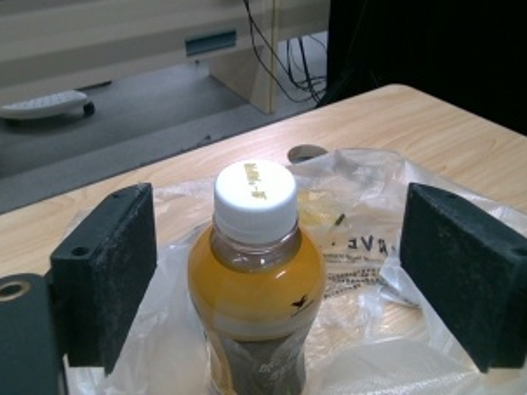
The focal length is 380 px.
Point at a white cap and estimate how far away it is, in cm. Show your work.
Pixel: (254, 183)
Endpoints: (214, 201), (296, 201)
Size in the image = 296 - 214 = 82 px
Physical size: about 2.8 cm
Depth = focal length * physical size / size in the image = 380 * 2.8 / 82 = 13.0 cm
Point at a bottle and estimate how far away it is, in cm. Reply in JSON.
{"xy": [254, 265], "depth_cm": 13.9}
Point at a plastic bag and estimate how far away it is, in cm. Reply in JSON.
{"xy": [383, 348], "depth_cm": 24.1}
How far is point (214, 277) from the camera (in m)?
0.144
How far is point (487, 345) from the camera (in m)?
0.072
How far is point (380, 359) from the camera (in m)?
0.234
